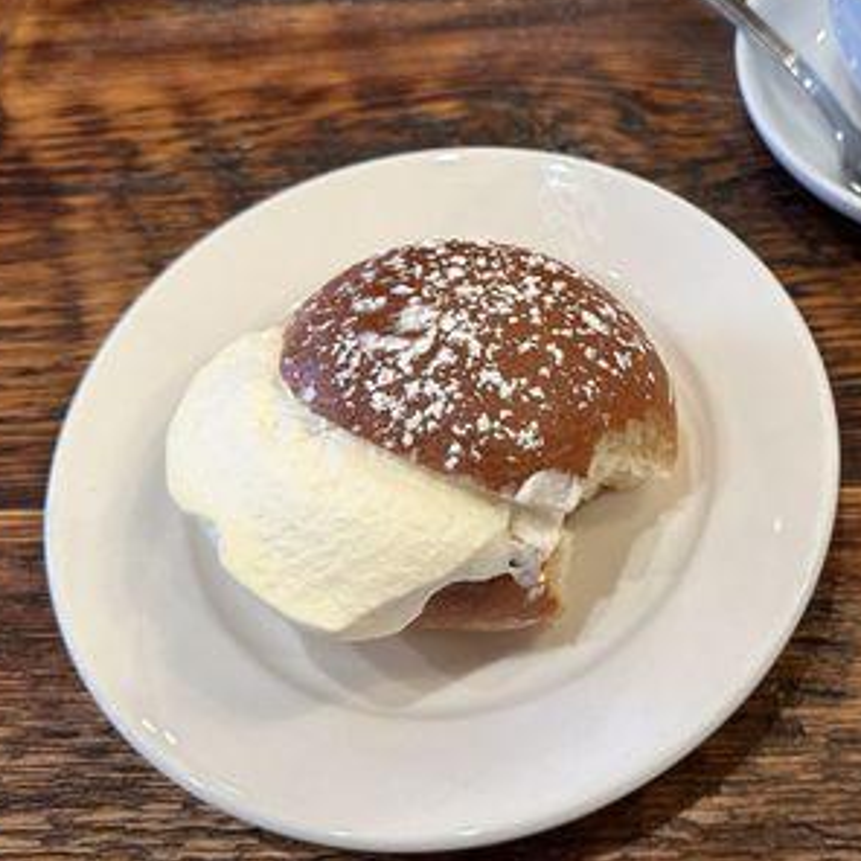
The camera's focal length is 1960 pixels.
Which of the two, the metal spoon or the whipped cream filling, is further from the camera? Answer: The metal spoon
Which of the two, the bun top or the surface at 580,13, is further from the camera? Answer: The surface at 580,13
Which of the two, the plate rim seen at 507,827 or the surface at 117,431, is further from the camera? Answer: The surface at 117,431
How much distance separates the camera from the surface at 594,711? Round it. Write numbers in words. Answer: Forty-four centimetres
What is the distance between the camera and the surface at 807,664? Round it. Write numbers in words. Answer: Forty-six centimetres
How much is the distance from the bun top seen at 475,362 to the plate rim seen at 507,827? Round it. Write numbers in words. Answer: Ten centimetres
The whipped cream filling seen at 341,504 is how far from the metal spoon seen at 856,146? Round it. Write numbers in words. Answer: Twenty centimetres
